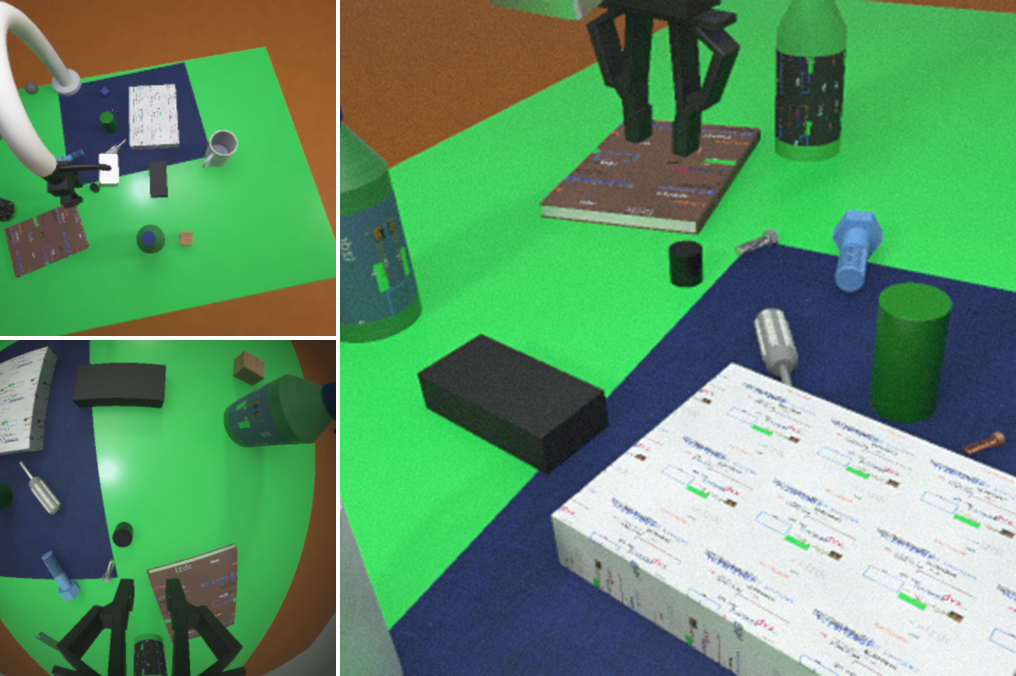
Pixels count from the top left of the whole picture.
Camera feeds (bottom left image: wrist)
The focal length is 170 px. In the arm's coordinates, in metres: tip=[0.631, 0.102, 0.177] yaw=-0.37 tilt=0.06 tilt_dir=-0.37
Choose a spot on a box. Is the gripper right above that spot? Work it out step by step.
Box: pixel (119, 384)
Spot straight below the gripper: (145, 543)
Error right in the image ≈ -0.028 m
Error up in the image ≈ 0.195 m
Image right, in the arm's axes = (cos(yaw), sin(yaw)) = (cos(-0.37), sin(-0.37)) = (0.932, -0.362)
Image up, in the arm's axes = (-sin(yaw), cos(yaw)) = (0.362, 0.932)
Move = error right × image right + error up × image up = -0.028 × (0.932, -0.362) + 0.195 × (0.362, 0.932) = (0.044, 0.192) m
Goal = tip + move = (0.631, 0.102) + (0.044, 0.192) = (0.675, 0.294) m
Length of the move = √(0.044² + 0.192²) = 0.197 m
Lined up (within 0.02 m)? 0.197 ≥ 0.02, so no
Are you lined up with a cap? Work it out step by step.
Cap: pixel (122, 535)
Spot straight below the gripper: (145, 543)
Error right in the image ≈ -0.028 m
Error up in the image ≈ 0.023 m
Image right, in the arm's axes = (cos(yaw), sin(yaw)) = (cos(-0.37), sin(-0.37)) = (0.932, -0.362)
Image up, in the arm's axes = (-sin(yaw), cos(yaw)) = (0.362, 0.932)
Move = error right × image right + error up × image up = -0.028 × (0.932, -0.362) + 0.023 × (0.362, 0.932) = (-0.018, 0.032) m
Goal = tip + move = (0.631, 0.102) + (-0.018, 0.032) = (0.613, 0.134) m
Length of the move = √((-0.018)² + 0.032²) = 0.037 m
Lined up (within 0.02 m)? 0.037 ≥ 0.02, so no
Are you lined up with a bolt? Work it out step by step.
Bolt: pixel (108, 575)
Spot straight below the gripper: (145, 543)
Error right in the image ≈ -0.054 m
Error up in the image ≈ -0.046 m
Image right, in the arm's axes = (cos(yaw), sin(yaw)) = (cos(-0.37), sin(-0.37)) = (0.932, -0.362)
Image up, in the arm's axes = (-sin(yaw), cos(yaw)) = (0.362, 0.932)
Move = error right × image right + error up × image up = -0.054 × (0.932, -0.362) + (-0.046) × (0.362, 0.932) = (-0.067, -0.023) m
Goal = tip + move = (0.631, 0.102) + (-0.067, -0.023) = (0.564, 0.079) m
Length of the move = √((-0.067)² + (-0.023)²) = 0.071 m
Lined up (within 0.02 m)? 0.071 ≥ 0.02, so no
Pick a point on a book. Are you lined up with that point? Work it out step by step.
Book: pixel (201, 584)
Spot straight below the gripper: (145, 543)
Error right in the image ≈ 0.085 m
Error up in the image ≈ -0.068 m
Image right, in the arm's axes = (cos(yaw), sin(yaw)) = (cos(-0.37), sin(-0.37)) = (0.932, -0.362)
Image up, in the arm's axes = (-sin(yaw), cos(yaw)) = (0.362, 0.932)
Move = error right × image right + error up × image up = 0.085 × (0.932, -0.362) + (-0.068) × (0.362, 0.932) = (0.055, -0.094) m
Goal = tip + move = (0.631, 0.102) + (0.055, -0.094) = (0.686, 0.008) m
Length of the move = √(0.055² + (-0.094)²) = 0.109 m
Lined up (within 0.02 m)? 0.109 ≥ 0.02, so no
